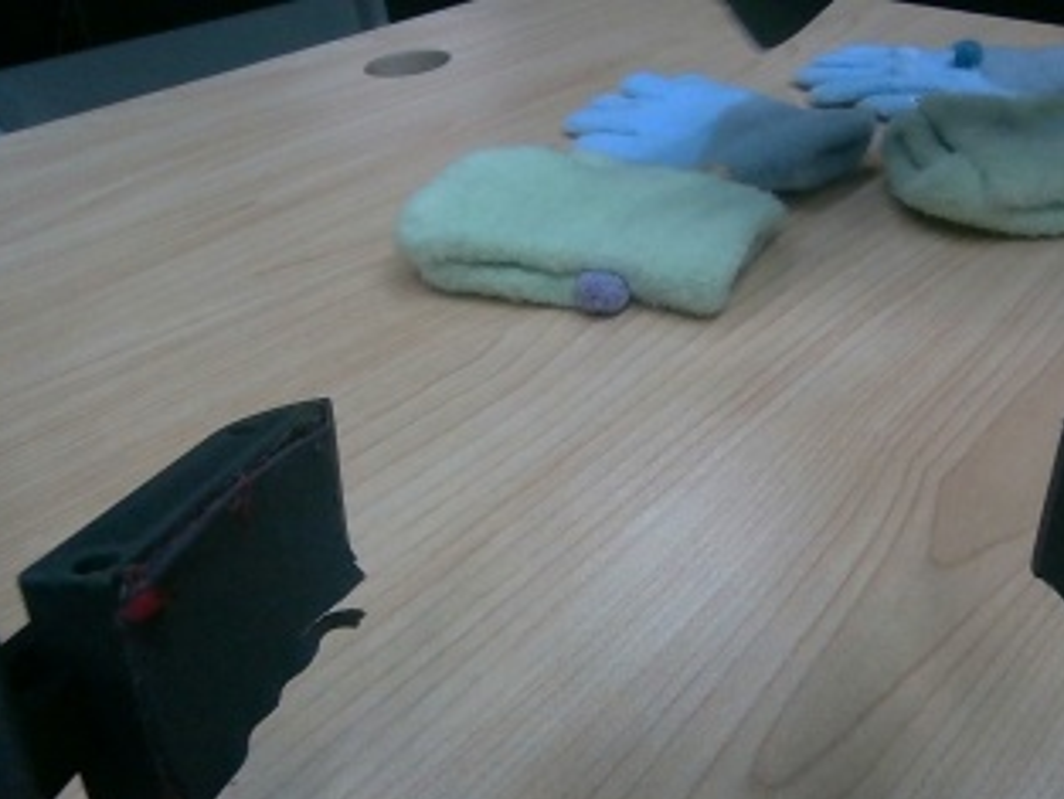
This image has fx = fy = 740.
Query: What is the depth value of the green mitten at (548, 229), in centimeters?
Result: Its depth is about 22.4 cm.
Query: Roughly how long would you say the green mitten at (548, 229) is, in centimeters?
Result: It's about 10.7 cm long.
